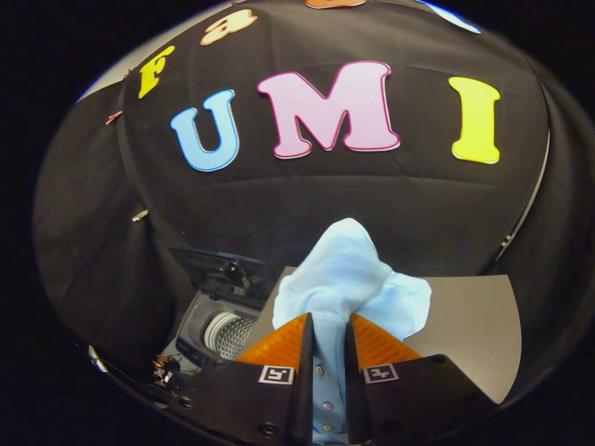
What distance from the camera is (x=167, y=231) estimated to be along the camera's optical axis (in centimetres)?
101.7

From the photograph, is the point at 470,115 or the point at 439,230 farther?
the point at 439,230

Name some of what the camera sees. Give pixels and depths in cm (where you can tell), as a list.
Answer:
- grey table [474, 327]
- small washing machine [219, 327]: 60.0 cm
- light blue buttoned shirt [349, 279]: 14.2 cm

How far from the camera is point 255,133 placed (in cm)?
55.8

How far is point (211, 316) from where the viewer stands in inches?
24.03

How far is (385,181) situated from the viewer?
0.530 meters

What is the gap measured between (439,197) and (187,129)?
90.3cm

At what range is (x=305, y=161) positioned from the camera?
0.576m

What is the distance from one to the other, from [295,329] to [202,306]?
2.113ft

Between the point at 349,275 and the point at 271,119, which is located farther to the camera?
the point at 271,119

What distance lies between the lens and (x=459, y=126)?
0.336m

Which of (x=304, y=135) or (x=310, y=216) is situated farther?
(x=310, y=216)

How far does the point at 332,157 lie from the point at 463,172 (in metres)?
0.386

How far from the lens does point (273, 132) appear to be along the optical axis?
542 millimetres

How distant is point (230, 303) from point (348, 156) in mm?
622

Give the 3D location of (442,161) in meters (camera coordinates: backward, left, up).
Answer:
(-0.422, -0.381, 0.200)

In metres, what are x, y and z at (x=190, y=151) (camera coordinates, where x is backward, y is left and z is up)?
(-0.664, 0.424, 0.315)

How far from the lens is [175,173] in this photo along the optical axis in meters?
0.756
